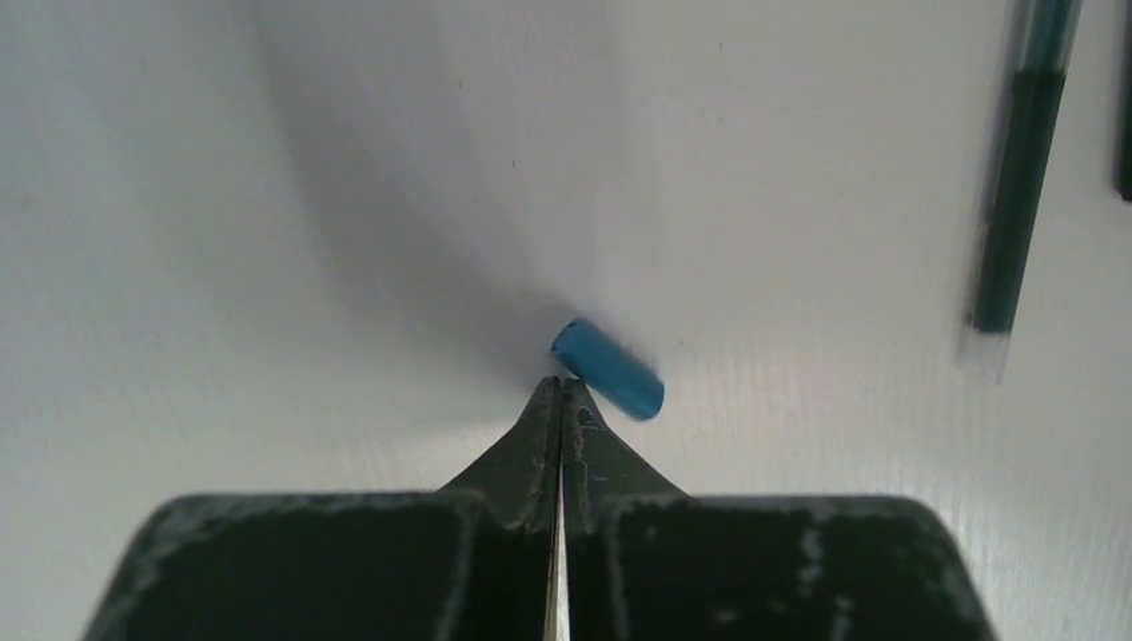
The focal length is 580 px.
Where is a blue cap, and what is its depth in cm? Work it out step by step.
Position in the image: (584, 347)
Edge pixels: (561, 331), (659, 409)
Apparent size = √((659 - 561)² + (409 - 331)²) = 125 px
True size ≈ 3.4 cm
Depth = focal length × true size / apparent size = 580 × 3.4 / 125 = 15.8 cm
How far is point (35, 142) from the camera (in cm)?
12.2
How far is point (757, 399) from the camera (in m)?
0.158
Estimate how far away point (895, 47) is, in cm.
13.3
